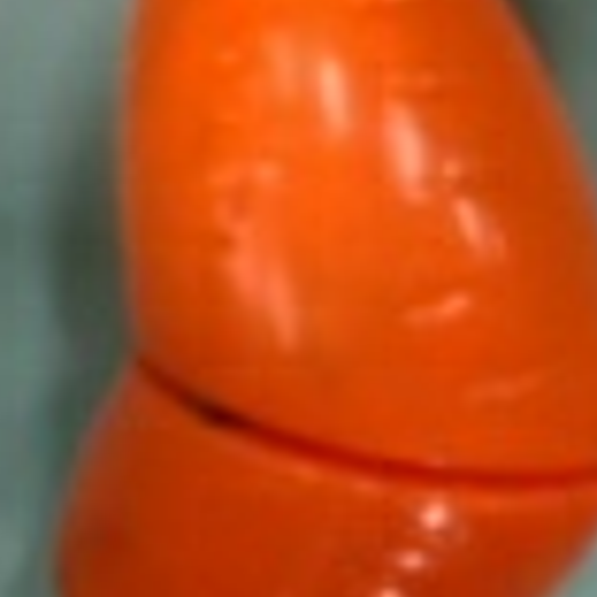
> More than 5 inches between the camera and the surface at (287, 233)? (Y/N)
N
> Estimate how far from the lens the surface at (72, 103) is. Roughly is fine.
4 inches
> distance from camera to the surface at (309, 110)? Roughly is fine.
3 inches
